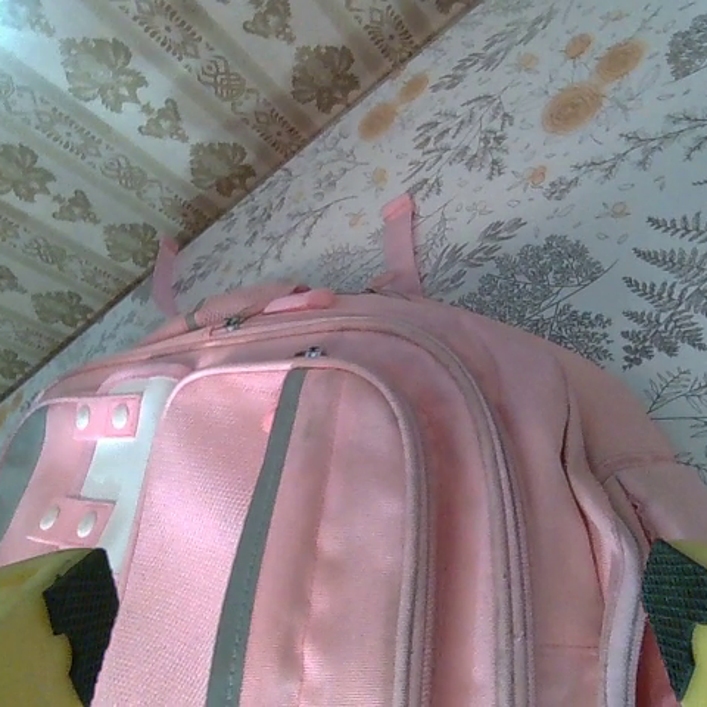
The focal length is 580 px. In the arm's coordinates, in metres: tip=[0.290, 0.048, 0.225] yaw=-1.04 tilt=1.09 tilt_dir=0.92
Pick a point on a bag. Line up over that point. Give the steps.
Bag: pixel (382, 497)
Going straight down, the gripper lands at: (620, 623)
Gap right in the image ≈ -0.053 m
Gap up in the image ≈ 0.039 m
Image right, in the arm's axes = (cos(yaw), sin(yaw)) = (cos(-1.04), sin(-1.04)) = (0.506, -0.862)
Image up, in the arm's axes = (-sin(yaw), cos(yaw)) = (0.862, 0.506)
Move = gap right × image right + gap up × image up = -0.053 × (0.506, -0.862) + 0.039 × (0.862, 0.506) = (0.007, 0.065) m
Goal = tip + move = (0.290, 0.048) + (0.007, 0.065) = (0.297, 0.113) m
Length of the move = √(0.007² + 0.065²) = 0.065 m
Lined up before moving (within 0.02 m)? 0.065 ≥ 0.02, so no
